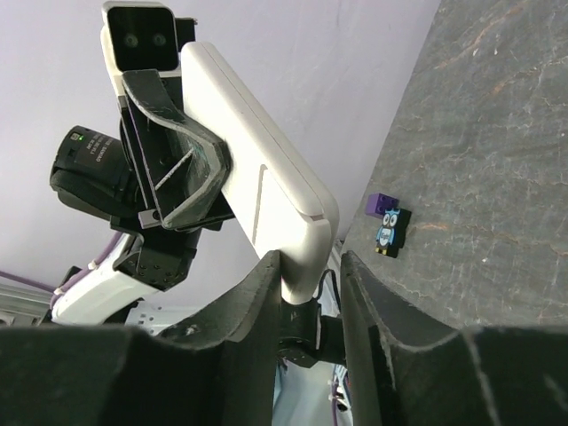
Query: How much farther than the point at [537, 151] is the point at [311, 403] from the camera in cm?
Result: Approximately 32.8 centimeters.
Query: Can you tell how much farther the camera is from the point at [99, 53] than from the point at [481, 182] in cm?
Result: Around 29.0 centimeters, I think.
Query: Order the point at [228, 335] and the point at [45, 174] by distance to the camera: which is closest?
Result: The closer one is the point at [228, 335].
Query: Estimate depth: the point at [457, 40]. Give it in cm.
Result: Estimated at 53.4 centimeters.
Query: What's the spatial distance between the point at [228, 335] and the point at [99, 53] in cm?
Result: Around 74.5 centimeters, point to point.
